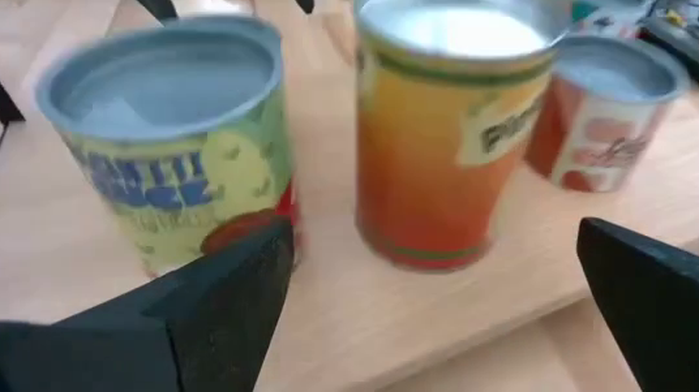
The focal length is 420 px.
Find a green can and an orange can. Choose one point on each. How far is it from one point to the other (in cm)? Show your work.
Green can: at (171, 145), depth ≈ 10.3 cm
Orange can: at (438, 119), depth ≈ 12.2 cm
Difference in the image plane ≈ 6.8 cm
Depth difference = 12.2 − 10.3 = 1.9 cm
Straight-line distance = √(difference in the image plane² + depth difference²) = √(6.8² + 1.9²) = 7.1 cm
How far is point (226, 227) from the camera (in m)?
0.128
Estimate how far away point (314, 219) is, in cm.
19.3
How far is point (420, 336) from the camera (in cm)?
15.5
